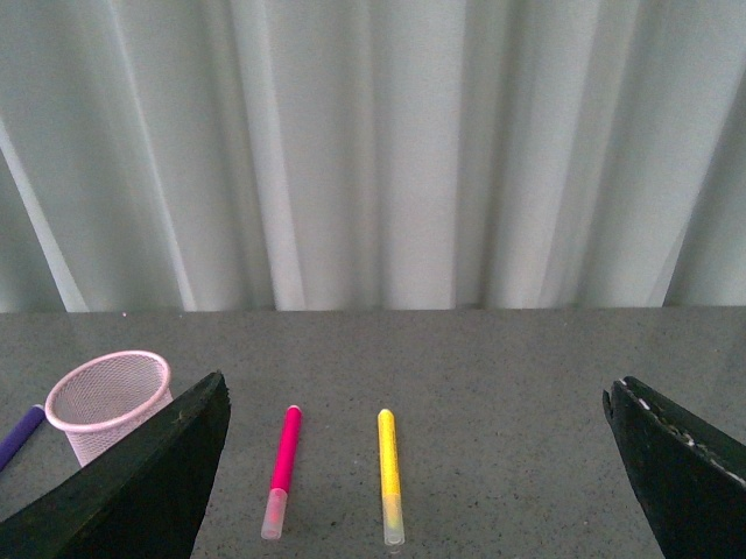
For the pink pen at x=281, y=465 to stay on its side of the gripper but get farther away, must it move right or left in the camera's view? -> left
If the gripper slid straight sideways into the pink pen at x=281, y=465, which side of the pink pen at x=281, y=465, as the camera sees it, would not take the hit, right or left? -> left
